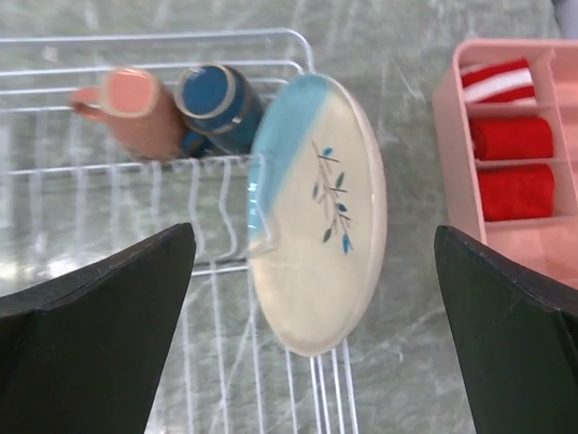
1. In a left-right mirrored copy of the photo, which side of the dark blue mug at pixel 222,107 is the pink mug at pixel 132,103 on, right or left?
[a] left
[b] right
[b]
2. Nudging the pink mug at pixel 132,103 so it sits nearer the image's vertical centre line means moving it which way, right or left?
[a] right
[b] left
[a]
